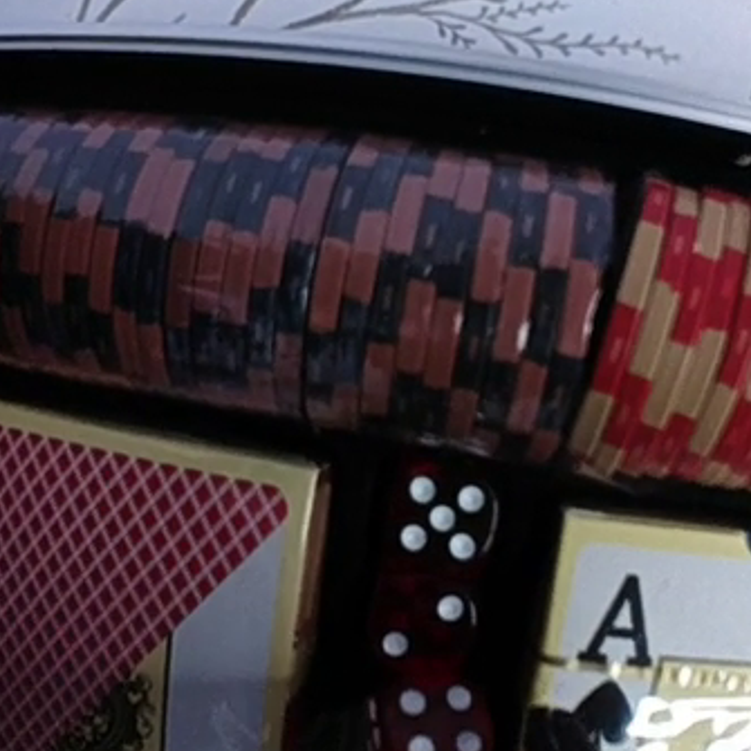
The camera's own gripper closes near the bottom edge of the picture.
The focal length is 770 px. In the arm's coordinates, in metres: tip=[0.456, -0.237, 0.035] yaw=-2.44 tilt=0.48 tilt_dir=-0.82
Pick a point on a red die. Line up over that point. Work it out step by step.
Red die: pixel (429, 722)
Going straight down, the gripper lands at: (449, 717)
Gap right in the image ≈ -0.003 m
Gap up in the image ≈ 0.000 m
Image right, in the arm's axes = (cos(yaw), sin(yaw)) = (cos(-2.44), sin(-2.44)) = (-0.764, -0.645)
Image up, in the arm's axes = (-sin(yaw), cos(yaw)) = (0.645, -0.764)
Move = gap right · image right + gap up · image up = -0.003 · (-0.764, -0.645) + 0.000 · (0.645, -0.764) = (0.002, 0.002) m
Goal = tip + move = (0.456, -0.237) + (0.002, 0.002) = (0.458, -0.235) m
Length of the move = √(0.002² + 0.002²) = 0.003 m
Lined up before moving (within 0.02 m)? 0.003 < 0.02, so yes
